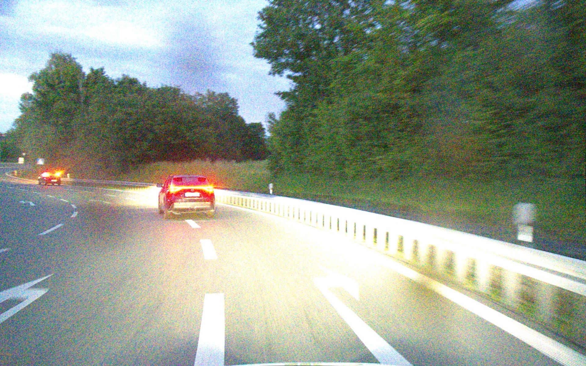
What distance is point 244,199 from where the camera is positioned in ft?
90.9

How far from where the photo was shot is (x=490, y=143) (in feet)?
42.2

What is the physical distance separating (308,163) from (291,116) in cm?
291

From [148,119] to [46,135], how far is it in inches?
1255

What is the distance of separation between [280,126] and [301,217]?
824 cm

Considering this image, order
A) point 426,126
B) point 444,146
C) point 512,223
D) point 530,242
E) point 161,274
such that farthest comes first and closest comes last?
point 426,126
point 444,146
point 512,223
point 161,274
point 530,242

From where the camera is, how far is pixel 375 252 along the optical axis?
33.4 feet

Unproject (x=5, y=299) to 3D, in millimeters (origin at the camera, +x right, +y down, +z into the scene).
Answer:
(-3833, 1486, 6452)

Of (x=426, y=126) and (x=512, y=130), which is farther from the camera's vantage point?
(x=426, y=126)

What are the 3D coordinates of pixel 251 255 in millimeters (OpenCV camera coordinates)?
(-944, 1472, 10126)

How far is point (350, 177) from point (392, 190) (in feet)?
12.6

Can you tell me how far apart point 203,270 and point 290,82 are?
2082 centimetres

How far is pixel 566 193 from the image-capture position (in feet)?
30.8

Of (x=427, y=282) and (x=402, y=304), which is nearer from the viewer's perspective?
(x=402, y=304)

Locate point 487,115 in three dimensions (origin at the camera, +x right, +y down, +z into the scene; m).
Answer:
(4.86, -1.57, 12.62)

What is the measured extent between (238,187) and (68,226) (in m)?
15.3

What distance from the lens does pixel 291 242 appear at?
11.9 m

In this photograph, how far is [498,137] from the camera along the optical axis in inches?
498

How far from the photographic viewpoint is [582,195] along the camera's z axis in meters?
8.84

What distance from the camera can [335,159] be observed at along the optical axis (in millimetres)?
21766

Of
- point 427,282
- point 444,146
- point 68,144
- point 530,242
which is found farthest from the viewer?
point 68,144

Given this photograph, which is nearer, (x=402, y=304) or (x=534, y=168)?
(x=402, y=304)

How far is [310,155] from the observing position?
2555 cm
